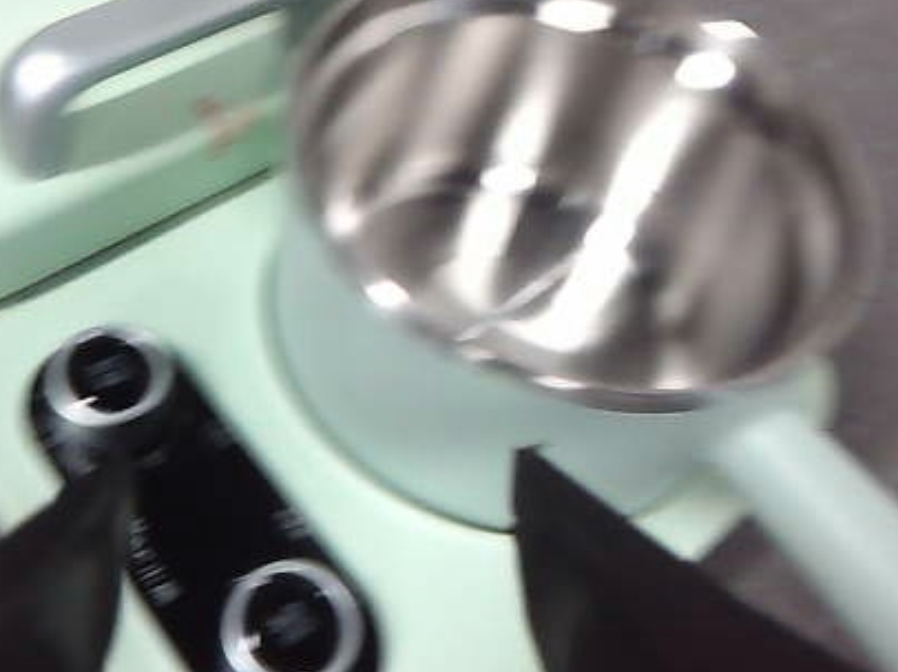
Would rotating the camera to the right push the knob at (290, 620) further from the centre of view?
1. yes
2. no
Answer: 1. yes
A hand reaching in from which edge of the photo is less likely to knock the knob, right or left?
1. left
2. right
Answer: 2. right
